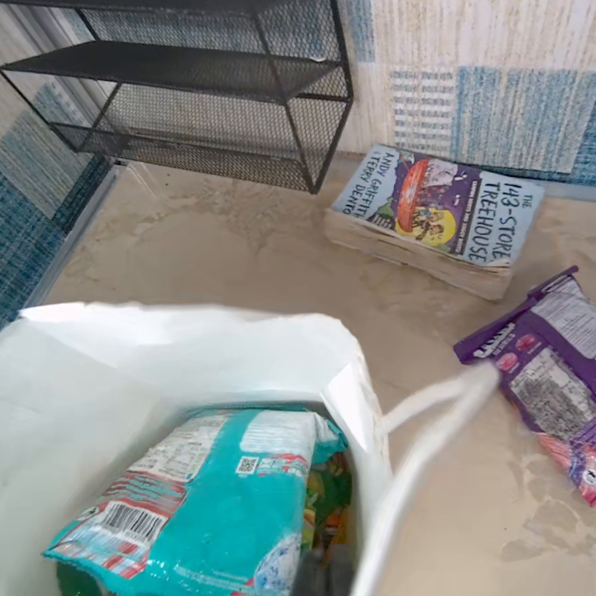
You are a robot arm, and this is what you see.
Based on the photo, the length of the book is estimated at 19.3 cm.
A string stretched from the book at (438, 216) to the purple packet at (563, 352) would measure 17.4 cm.
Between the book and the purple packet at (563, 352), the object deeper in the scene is the book.
